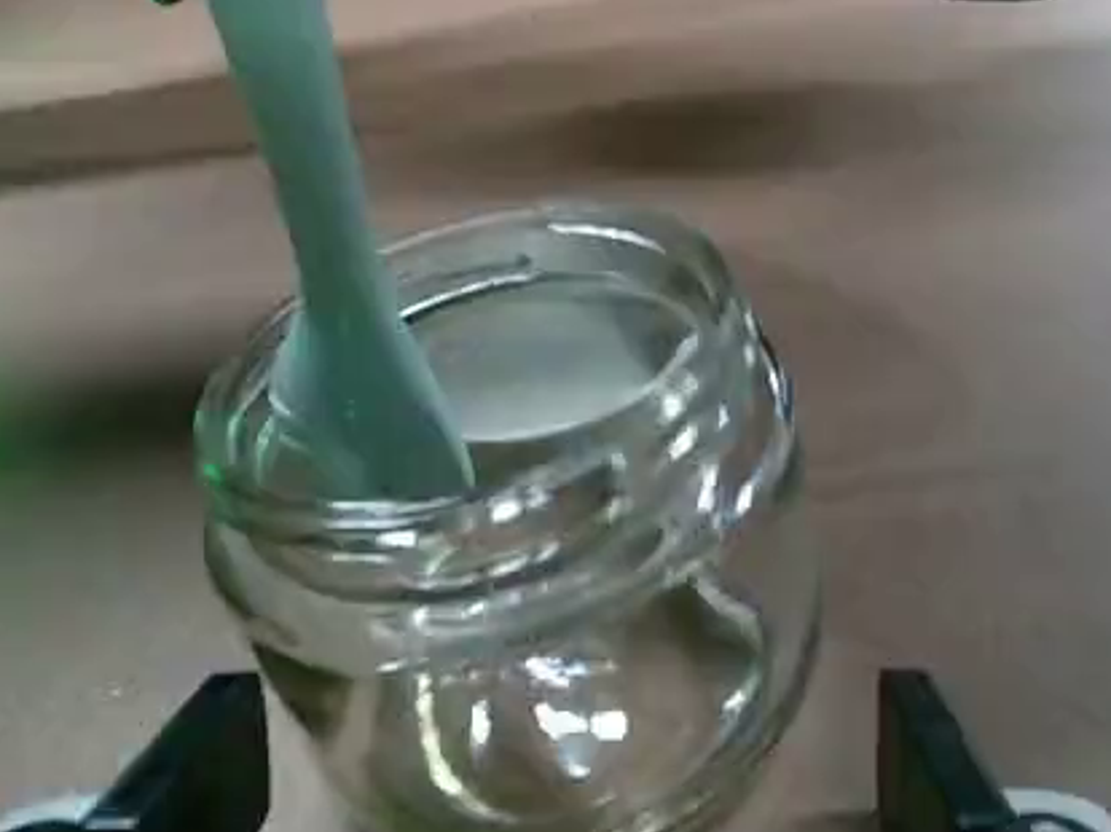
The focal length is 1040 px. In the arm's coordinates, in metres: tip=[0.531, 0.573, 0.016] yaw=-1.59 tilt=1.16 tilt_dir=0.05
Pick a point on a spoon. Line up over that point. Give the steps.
Spoon: pixel (301, 154)
Where the gripper would land: (579, 682)
Gap right in the image ≈ -0.018 m
Gap up in the image ≈ 0.011 m
Image right, in the arm's axes = (cos(yaw), sin(yaw)) = (cos(-1.59), sin(-1.59)) = (-0.019, -1.000)
Image up, in the arm's axes = (-sin(yaw), cos(yaw)) = (1.000, -0.019)
Move = gap right · image right + gap up · image up = -0.018 · (-0.019, -1.000) + 0.011 · (1.000, -0.019) = (0.011, 0.018) m
New position = tip + move = (0.531, 0.573) + (0.011, 0.018) = (0.542, 0.591) m
Length of the move = √(0.011² + 0.018²) = 0.021 m
Lined up to begin with (within 0.02 m)? 0.021 ≥ 0.02, so no
